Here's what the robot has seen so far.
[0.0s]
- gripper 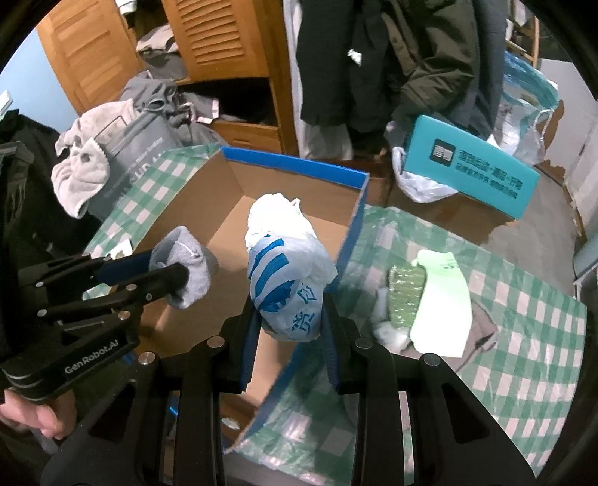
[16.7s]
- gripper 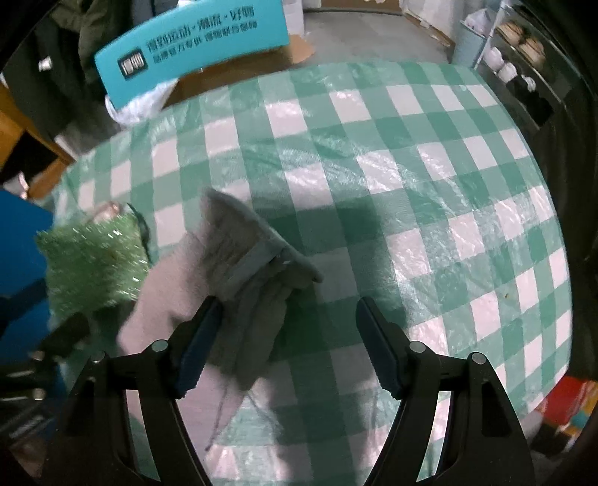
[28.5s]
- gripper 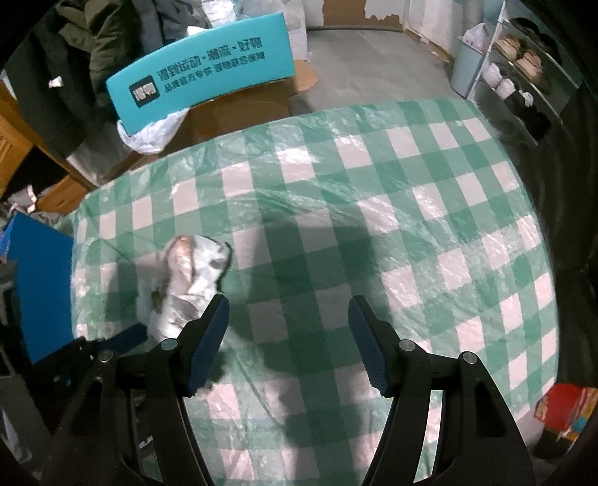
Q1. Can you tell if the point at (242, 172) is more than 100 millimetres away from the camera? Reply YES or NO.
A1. YES

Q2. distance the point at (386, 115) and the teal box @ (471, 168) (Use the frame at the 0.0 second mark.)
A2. About 246 millimetres

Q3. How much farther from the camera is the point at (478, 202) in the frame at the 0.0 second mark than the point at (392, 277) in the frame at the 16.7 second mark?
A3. 250 millimetres

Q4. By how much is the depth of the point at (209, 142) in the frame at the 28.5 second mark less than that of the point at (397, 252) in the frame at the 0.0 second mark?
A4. 79 millimetres

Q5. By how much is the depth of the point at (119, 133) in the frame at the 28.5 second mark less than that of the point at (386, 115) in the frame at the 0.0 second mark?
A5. 131 millimetres

